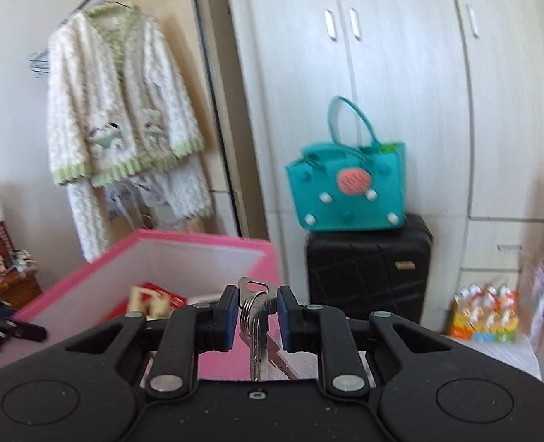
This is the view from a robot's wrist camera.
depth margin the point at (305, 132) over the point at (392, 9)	27.0 centimetres
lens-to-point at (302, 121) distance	93.9 centimetres
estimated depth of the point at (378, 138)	86.8 centimetres
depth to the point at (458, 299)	92.9 centimetres
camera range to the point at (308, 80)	87.4 centimetres
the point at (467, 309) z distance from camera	87.4 centimetres
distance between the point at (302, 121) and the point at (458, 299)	81.8 centimetres
